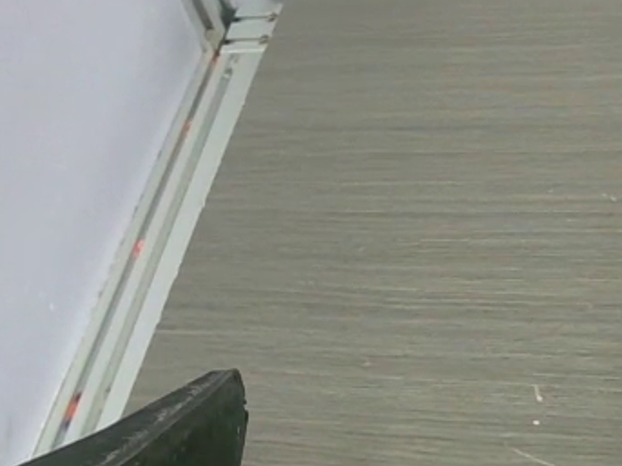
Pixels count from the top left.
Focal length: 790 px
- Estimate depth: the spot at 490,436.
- around 40.3 cm
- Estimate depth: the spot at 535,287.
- around 45.1 cm
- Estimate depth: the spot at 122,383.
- around 50.7 cm
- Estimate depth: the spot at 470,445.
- around 40.4 cm
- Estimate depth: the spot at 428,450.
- around 40.9 cm
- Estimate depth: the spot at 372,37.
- around 63.7 cm
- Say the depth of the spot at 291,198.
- around 55.4 cm
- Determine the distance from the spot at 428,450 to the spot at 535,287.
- around 11.8 cm
